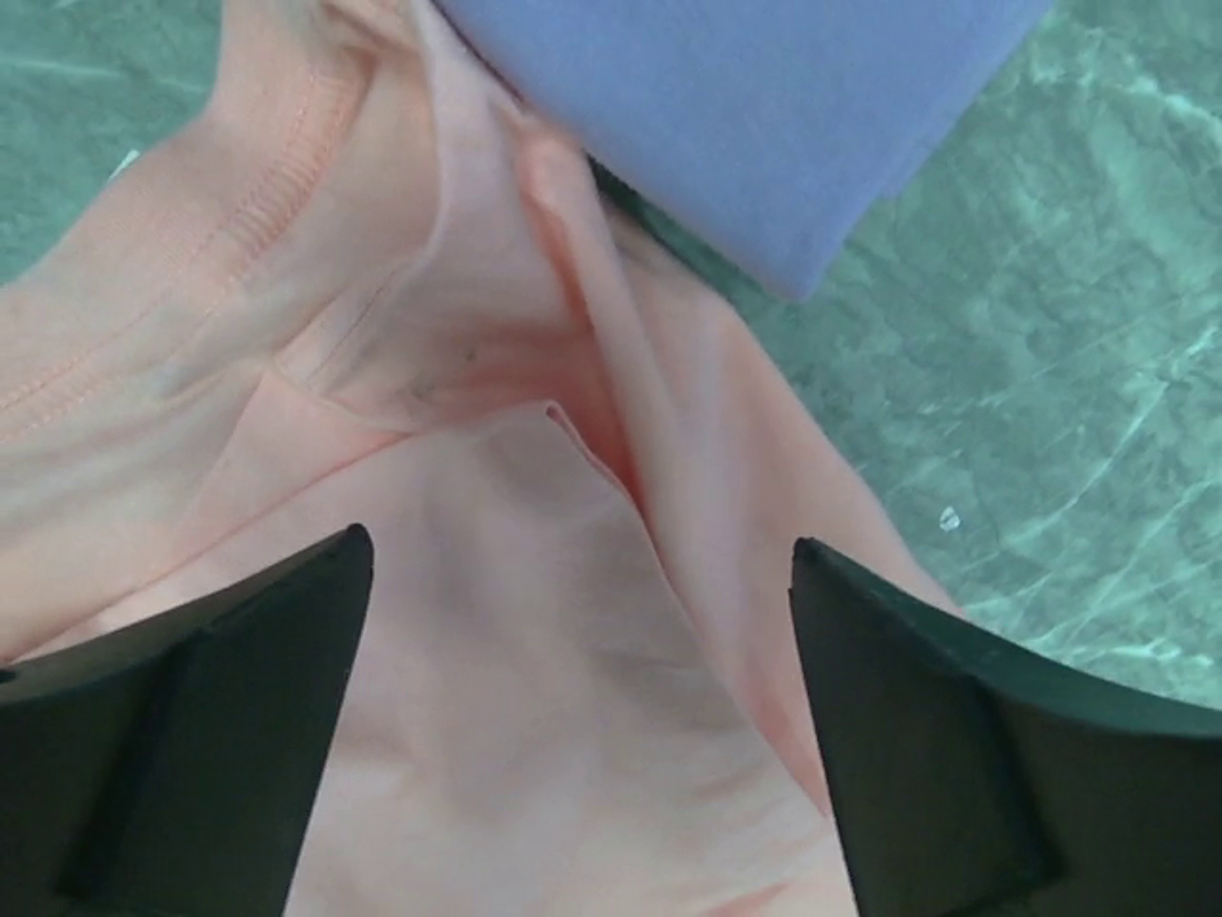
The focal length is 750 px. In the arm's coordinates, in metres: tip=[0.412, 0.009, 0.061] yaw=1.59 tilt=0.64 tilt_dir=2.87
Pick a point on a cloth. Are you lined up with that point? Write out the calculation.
Cloth: pixel (363, 300)
Spot straight below the gripper: (548, 484)
Error right in the picture: about -0.043 m
Error up in the picture: about 0.047 m
Picture right, in the arm's axes = (cos(yaw), sin(yaw)) = (cos(1.59), sin(1.59)) = (-0.019, 1.000)
Picture up, in the arm's axes = (-sin(yaw), cos(yaw)) = (-1.000, -0.019)
Move = error right * picture right + error up * picture up = -0.043 * (-0.019, 1.000) + 0.047 * (-1.000, -0.019) = (-0.046, -0.044) m
Target = tip + move = (0.412, 0.009) + (-0.046, -0.044) = (0.366, -0.035) m
Distance to move = sqrt((-0.046)^2 + (-0.044)^2) = 0.064 m
Lined up (within 0.02 m)? 0.064 >= 0.02, so no
